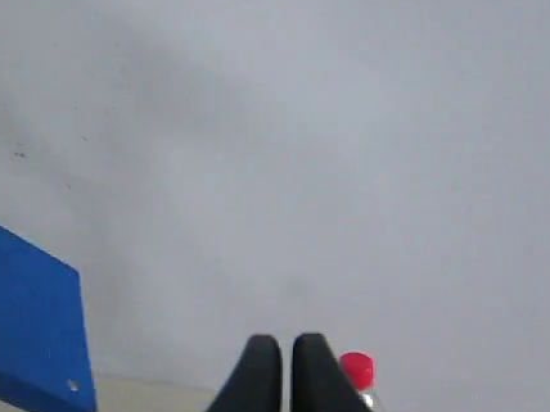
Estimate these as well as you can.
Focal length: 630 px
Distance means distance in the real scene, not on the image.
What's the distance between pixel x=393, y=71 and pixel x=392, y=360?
That's roughly 37.1cm.
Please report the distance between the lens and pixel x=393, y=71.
Depth: 68.4cm.
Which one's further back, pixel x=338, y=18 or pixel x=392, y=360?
It would be pixel x=392, y=360.
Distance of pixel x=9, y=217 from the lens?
Pixel x=9, y=217 sits about 87.3cm away.
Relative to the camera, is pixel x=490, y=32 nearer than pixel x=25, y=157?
Yes
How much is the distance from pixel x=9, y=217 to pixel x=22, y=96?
Somewhere around 17.4cm.
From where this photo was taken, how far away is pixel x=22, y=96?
Roughly 80.0cm from the viewpoint.
